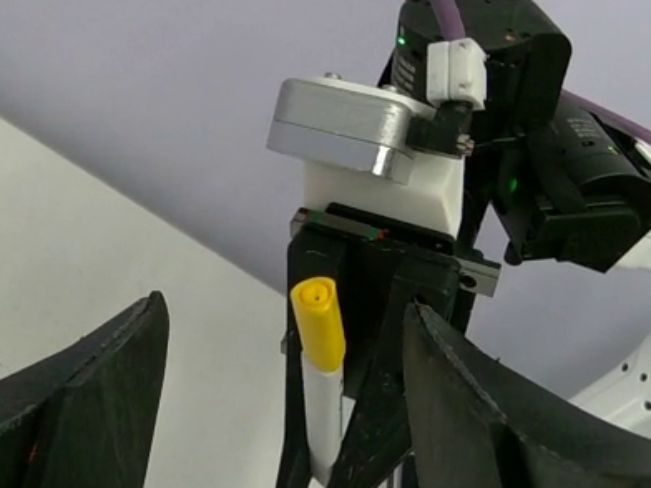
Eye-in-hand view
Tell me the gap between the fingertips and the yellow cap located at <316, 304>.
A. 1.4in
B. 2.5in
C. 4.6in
A
